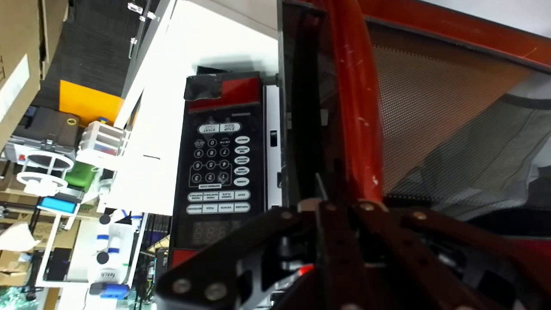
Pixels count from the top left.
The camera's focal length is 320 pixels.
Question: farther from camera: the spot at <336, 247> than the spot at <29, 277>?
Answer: No.

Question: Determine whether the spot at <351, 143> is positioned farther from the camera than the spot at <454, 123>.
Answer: No.

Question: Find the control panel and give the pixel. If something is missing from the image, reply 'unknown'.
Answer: <219, 163>

